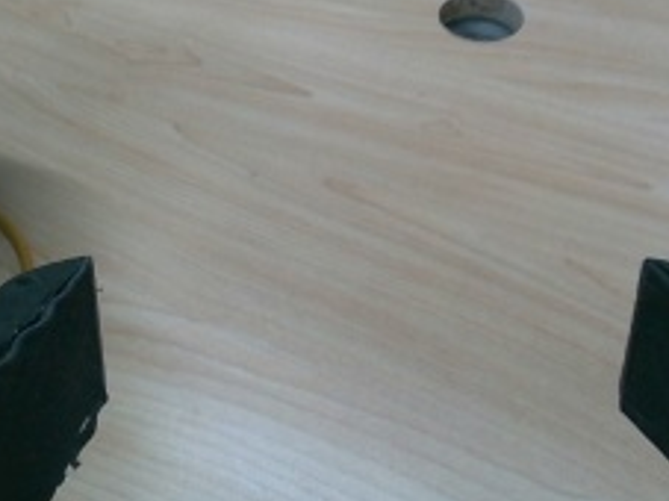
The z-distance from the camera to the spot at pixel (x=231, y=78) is 14.4 inches.
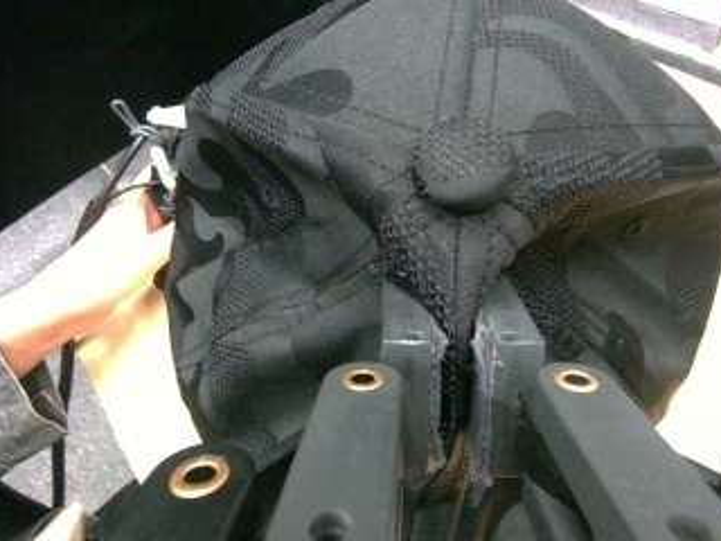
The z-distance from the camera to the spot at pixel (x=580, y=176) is 3.8 inches.
